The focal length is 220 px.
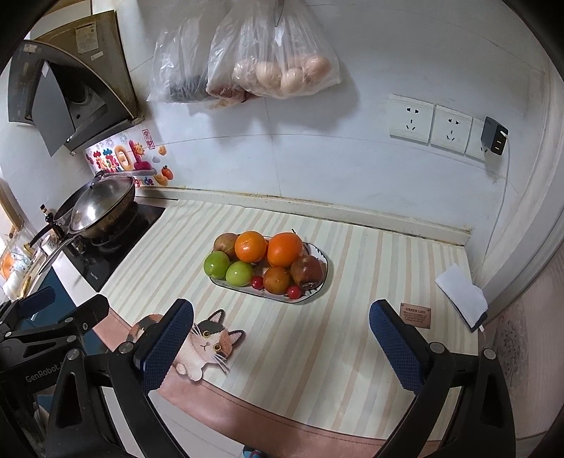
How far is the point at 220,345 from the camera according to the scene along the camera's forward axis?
0.39 m

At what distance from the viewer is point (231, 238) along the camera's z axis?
0.50m

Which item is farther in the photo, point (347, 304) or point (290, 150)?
point (290, 150)

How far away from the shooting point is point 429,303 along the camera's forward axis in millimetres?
379

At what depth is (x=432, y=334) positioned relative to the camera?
0.33m

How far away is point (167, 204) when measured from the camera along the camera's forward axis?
77.1cm

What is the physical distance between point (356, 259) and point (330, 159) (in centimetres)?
24.1

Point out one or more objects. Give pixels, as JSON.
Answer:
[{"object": "oval plate", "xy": [317, 253]}]

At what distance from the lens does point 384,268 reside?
46.3 centimetres

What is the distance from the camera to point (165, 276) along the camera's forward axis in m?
0.53

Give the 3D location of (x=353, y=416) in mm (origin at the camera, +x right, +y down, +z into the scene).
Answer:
(122, 297, 261)

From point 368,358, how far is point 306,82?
49.6cm

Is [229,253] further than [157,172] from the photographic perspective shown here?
No

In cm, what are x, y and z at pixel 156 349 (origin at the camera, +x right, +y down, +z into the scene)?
(-5.3, 4.7, 7.3)

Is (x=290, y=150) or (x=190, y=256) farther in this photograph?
(x=190, y=256)

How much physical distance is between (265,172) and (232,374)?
1.614 feet

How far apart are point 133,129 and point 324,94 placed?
0.69 meters

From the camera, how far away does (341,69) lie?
312 millimetres
